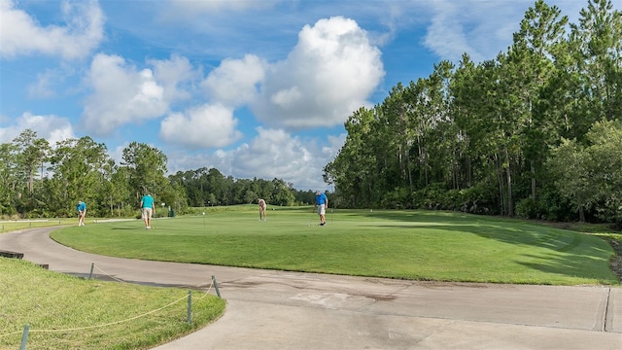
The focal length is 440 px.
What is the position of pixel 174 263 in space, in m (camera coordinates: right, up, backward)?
(-5.11, -3.33, -16.62)

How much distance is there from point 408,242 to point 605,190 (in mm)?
26982

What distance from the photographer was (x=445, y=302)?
1055 centimetres

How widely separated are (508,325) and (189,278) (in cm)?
918

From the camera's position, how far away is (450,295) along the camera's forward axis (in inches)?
451

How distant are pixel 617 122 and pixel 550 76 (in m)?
11.7

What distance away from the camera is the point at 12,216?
72.9 m

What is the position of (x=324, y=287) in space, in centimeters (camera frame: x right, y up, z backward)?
(37, -315, -1245)

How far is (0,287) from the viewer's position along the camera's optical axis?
11.1 meters

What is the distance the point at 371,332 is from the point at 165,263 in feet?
35.2

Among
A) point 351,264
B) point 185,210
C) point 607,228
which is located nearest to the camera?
point 351,264

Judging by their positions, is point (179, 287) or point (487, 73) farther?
point (487, 73)

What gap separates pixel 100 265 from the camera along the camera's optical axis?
16.4m

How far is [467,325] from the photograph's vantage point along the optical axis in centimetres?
855

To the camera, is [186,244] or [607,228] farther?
[607,228]

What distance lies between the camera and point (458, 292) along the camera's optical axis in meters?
11.8

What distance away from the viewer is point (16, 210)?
7725cm

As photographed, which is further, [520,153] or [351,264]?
[520,153]

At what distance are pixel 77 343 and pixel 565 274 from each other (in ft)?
46.2

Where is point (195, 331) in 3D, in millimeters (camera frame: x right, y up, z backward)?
(-2190, -2966, -8445)

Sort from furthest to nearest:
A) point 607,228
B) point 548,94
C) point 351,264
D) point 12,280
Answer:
point 548,94 > point 607,228 > point 351,264 > point 12,280

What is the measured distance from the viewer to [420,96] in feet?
261

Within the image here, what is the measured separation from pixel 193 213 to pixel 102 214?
17812 millimetres
